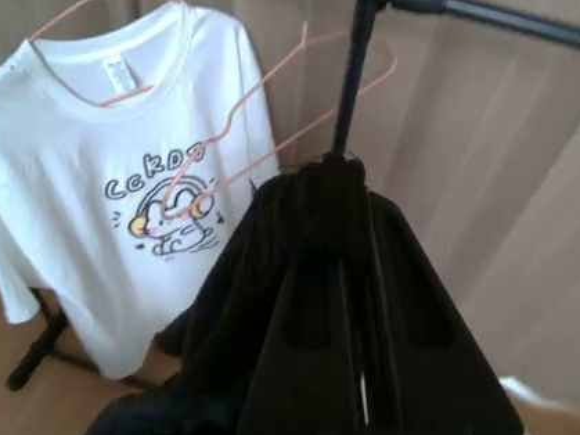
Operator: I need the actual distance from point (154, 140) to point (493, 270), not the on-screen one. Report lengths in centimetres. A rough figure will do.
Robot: roughly 80 centimetres
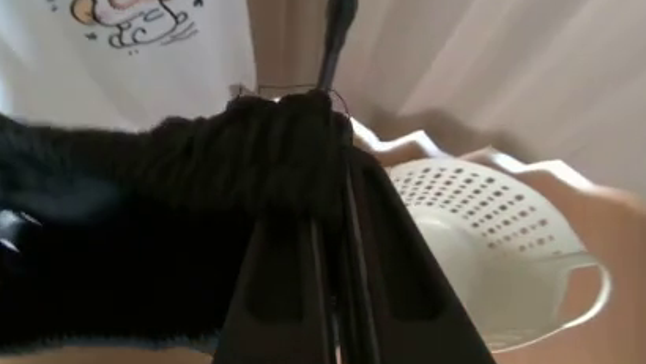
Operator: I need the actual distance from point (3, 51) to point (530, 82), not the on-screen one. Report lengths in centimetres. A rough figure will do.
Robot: roughly 94 centimetres
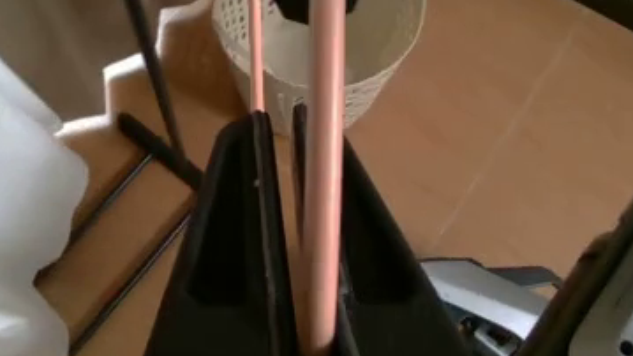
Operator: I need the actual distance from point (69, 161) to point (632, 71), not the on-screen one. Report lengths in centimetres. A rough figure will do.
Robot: roughly 134 centimetres
